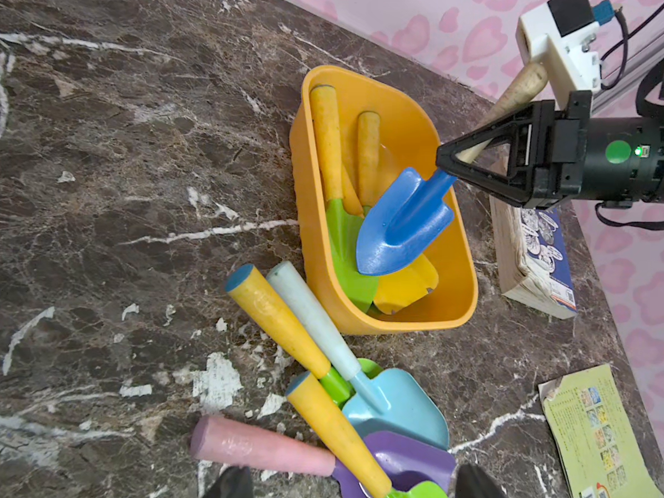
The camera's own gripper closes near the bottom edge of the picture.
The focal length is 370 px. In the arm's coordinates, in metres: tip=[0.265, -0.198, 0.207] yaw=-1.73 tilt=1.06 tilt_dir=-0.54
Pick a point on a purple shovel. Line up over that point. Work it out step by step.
Purple shovel: pixel (230, 442)
Going straight down, the gripper lands at: (186, 482)
Gap right in the image ≈ 0.017 m
Gap up in the image ≈ 0.021 m
Image right, in the arm's axes = (cos(yaw), sin(yaw)) = (cos(-1.73), sin(-1.73)) = (-0.159, -0.987)
Image up, in the arm's axes = (-sin(yaw), cos(yaw)) = (0.987, -0.159)
Move = gap right × image right + gap up × image up = 0.017 × (-0.159, -0.987) + 0.021 × (0.987, -0.159) = (0.018, -0.020) m
Target = tip + move = (0.265, -0.198) + (0.018, -0.020) = (0.283, -0.218) m
Distance to move = √(0.018² + (-0.020)²) = 0.027 m
Already lined up (within 0.02 m)? 0.027 ≥ 0.02, so no
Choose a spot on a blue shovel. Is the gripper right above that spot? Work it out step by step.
Blue shovel: pixel (389, 405)
Going straight down, the gripper lands at: (186, 482)
Gap right in the image ≈ 0.144 m
Gap up in the image ≈ 0.053 m
Image right, in the arm's axes = (cos(yaw), sin(yaw)) = (cos(-1.73), sin(-1.73)) = (-0.159, -0.987)
Image up, in the arm's axes = (-sin(yaw), cos(yaw)) = (0.987, -0.159)
Move = gap right × image right + gap up × image up = 0.144 × (-0.159, -0.987) + 0.053 × (0.987, -0.159) = (0.029, -0.151) m
Target = tip + move = (0.265, -0.198) + (0.029, -0.151) = (0.294, -0.349) m
Distance to move = √(0.029² + (-0.151)²) = 0.154 m
Lined up (within 0.02 m)? 0.154 ≥ 0.02, so no
